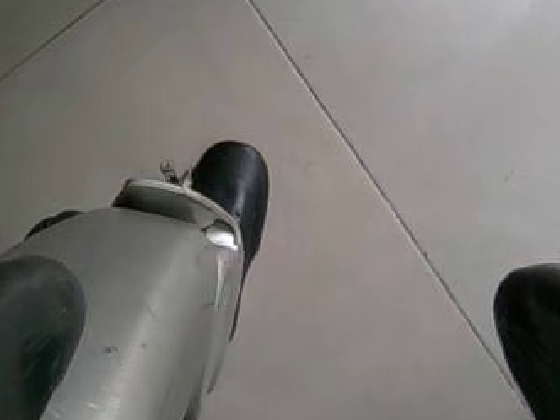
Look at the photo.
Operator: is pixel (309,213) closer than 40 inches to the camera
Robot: Yes
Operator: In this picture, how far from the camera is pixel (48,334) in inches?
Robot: About 3.6 inches
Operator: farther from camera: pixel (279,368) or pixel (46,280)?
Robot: Pixel (279,368)
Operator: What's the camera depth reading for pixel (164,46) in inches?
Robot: About 24.2 inches
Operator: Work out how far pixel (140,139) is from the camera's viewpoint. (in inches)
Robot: About 24.6 inches
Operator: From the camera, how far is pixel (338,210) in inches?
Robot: About 24.8 inches
